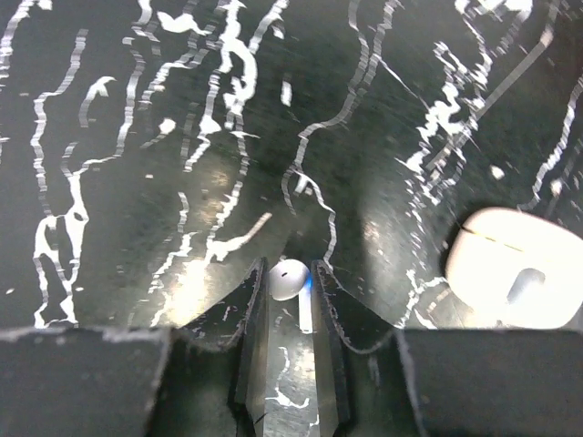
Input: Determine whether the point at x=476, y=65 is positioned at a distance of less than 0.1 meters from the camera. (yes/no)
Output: No.
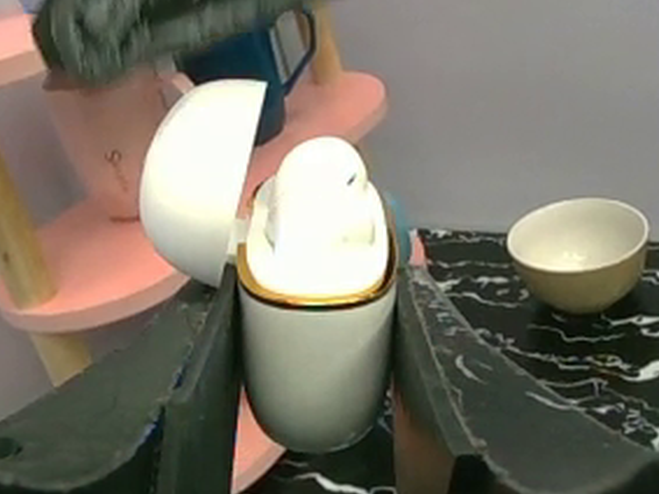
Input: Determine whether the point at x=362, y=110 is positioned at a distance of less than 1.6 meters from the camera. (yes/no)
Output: Yes.
